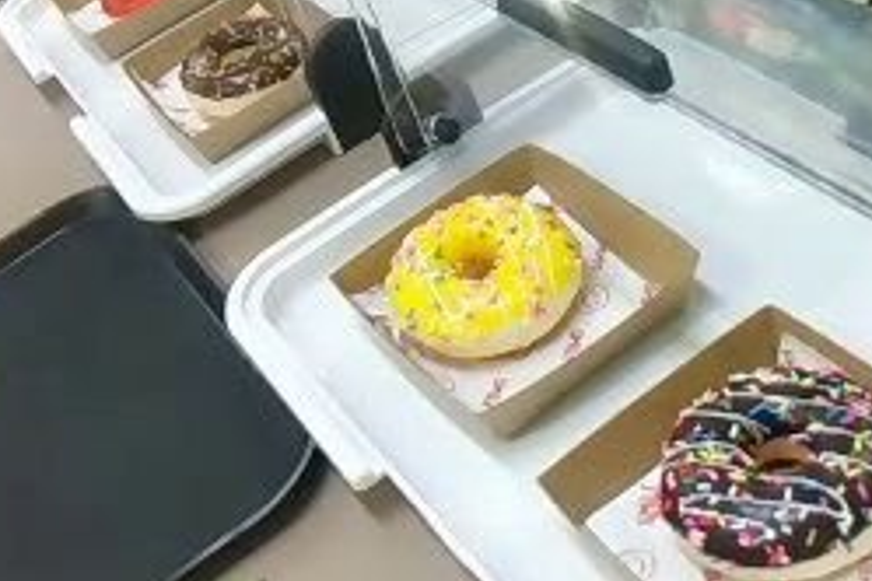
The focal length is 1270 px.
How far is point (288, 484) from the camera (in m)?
0.563
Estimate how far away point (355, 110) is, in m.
0.748
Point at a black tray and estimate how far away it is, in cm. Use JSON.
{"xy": [50, 442], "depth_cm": 64.0}
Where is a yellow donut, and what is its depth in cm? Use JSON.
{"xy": [485, 281], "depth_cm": 59.8}
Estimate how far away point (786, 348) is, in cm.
53.3
